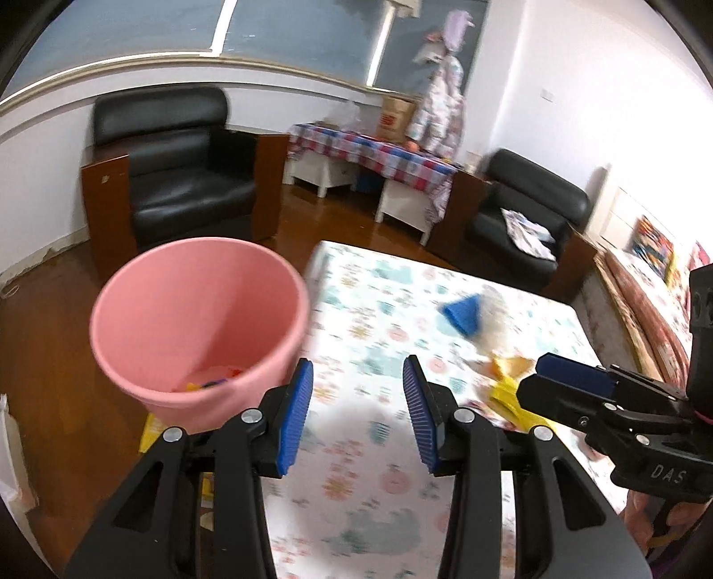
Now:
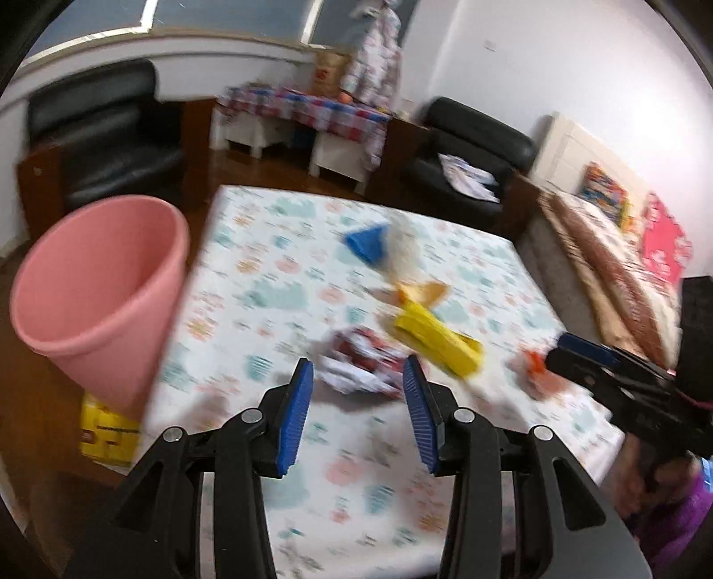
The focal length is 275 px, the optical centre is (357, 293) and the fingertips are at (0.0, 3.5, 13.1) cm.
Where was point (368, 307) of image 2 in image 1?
[467, 378]
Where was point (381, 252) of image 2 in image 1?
[476, 325]
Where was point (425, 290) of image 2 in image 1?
[512, 363]
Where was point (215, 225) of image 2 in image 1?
[324, 285]
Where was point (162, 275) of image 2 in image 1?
[291, 337]
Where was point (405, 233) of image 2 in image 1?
[498, 308]
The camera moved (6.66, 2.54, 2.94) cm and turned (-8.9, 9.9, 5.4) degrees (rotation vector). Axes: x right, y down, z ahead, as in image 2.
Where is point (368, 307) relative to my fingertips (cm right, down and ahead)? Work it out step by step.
Match in image 1: (467, 378)
Lens distortion: too large to triangulate
Estimated depth ~ 27.5 cm
Right of the camera = (x - centre x) * depth / focal length = (368 - 357) * 27.5 / 275 = 1.1 cm
Down from the camera = (y - centre y) * depth / focal length = (307 - 293) * 27.5 / 275 = 1.4 cm
From the fingertips = (right, down, depth) - fingertips = (1.1, 1.4, 27.5) - (0.0, 3.5, 13.1) = (1.1, -2.1, 14.4) cm
Between the fingers? no
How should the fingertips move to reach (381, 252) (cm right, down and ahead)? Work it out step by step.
Match in image 1: (476, 325)
Lens distortion: too large to triangulate
Estimated depth ~ 33.6 cm
Right of the camera = (x - centre x) * depth / focal length = (381 - 357) * 33.6 / 275 = 2.9 cm
Down from the camera = (y - centre y) * depth / focal length = (252 - 293) * 33.6 / 275 = -5.0 cm
From the fingertips = (right, down, depth) - fingertips = (2.9, -5.0, 33.6) - (0.0, 3.5, 13.1) = (2.9, -8.5, 20.5) cm
Between the fingers? no
